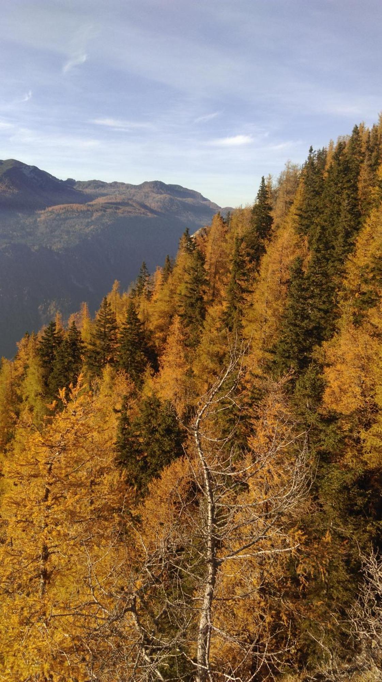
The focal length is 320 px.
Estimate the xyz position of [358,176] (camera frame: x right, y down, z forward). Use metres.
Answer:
(24.95, -24.47, 47.81)

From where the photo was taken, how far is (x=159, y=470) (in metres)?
22.5

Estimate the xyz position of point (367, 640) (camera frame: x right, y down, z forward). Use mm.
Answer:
(6241, 10551, 11359)

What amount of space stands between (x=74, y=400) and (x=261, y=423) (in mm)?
10826

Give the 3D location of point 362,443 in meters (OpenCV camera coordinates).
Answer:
(8.94, 5.36, 16.80)

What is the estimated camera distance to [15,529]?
10.8m

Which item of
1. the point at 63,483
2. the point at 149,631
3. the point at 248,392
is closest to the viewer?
the point at 149,631

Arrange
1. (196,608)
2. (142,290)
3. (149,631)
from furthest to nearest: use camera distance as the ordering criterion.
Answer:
(142,290), (149,631), (196,608)

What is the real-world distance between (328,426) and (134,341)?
2824 cm

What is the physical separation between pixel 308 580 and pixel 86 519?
11.0m

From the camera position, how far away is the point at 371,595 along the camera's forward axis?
10086 mm

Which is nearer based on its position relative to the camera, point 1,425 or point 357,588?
point 357,588

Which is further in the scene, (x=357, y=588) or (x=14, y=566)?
(x=357, y=588)

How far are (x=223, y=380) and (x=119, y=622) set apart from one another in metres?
5.00

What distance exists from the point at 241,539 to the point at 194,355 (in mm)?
31782

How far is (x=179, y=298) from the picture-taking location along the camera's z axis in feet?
138

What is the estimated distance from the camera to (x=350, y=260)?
2944cm

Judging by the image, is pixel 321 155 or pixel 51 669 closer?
pixel 51 669

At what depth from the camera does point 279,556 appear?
14445 millimetres

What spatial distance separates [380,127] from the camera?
79.9 meters

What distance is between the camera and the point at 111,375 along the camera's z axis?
1638 inches

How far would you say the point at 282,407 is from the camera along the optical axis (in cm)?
1914

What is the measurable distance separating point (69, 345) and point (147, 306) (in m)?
12.6
